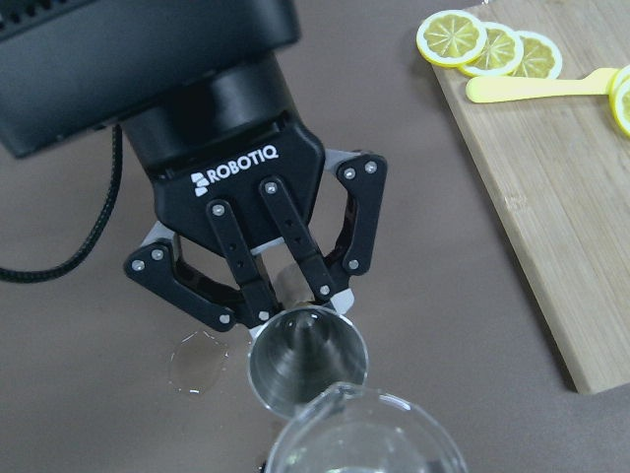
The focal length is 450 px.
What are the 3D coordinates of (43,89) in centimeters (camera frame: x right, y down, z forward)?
(-6.7, -3.6, 11.2)

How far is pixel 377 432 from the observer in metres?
0.226

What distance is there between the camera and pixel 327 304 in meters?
0.204

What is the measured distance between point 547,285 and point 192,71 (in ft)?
0.992

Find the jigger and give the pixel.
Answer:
(308, 359)

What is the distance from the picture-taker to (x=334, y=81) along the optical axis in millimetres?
410

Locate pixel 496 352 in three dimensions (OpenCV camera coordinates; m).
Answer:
(0.132, 0.086, 0.334)

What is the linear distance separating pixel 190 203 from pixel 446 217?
0.793 ft

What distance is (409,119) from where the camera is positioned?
0.395m

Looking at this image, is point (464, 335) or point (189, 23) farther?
point (464, 335)

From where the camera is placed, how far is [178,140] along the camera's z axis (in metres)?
0.165

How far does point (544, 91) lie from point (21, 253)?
0.447m

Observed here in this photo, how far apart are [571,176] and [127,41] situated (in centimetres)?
34.5

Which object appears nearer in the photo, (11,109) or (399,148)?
(11,109)

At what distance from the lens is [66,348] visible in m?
0.346

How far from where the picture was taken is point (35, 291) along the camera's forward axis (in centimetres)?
36.1

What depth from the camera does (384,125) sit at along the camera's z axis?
39.4 centimetres

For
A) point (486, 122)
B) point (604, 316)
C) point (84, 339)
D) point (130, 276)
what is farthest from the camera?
point (486, 122)
